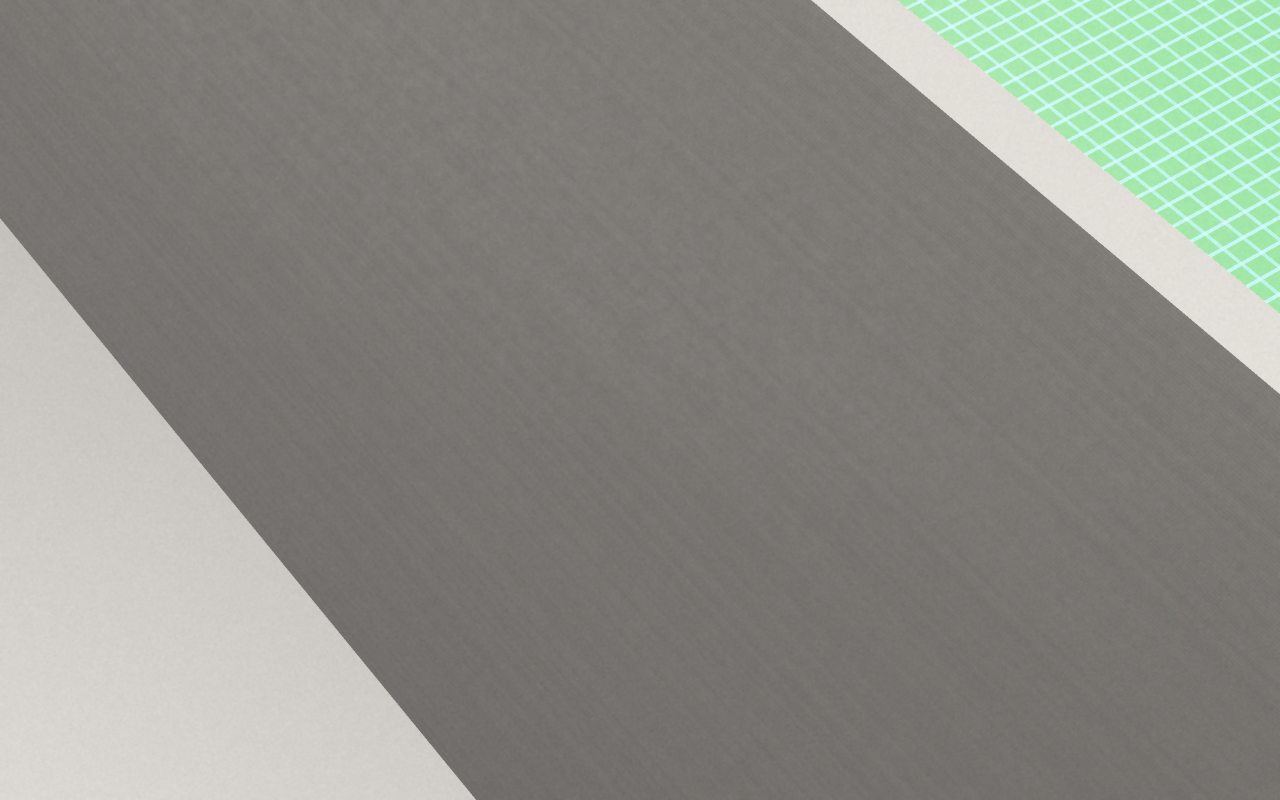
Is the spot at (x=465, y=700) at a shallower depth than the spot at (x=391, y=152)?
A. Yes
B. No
B. No
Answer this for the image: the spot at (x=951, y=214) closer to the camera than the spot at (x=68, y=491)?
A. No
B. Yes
B. Yes
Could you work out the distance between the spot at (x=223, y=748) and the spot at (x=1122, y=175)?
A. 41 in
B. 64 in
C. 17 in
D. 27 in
A. 41 in
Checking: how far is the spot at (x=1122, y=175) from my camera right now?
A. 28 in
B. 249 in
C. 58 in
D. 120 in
C. 58 in
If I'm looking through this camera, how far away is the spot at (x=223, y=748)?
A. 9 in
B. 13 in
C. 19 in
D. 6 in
C. 19 in
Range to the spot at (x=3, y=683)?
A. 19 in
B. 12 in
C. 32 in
A. 19 in
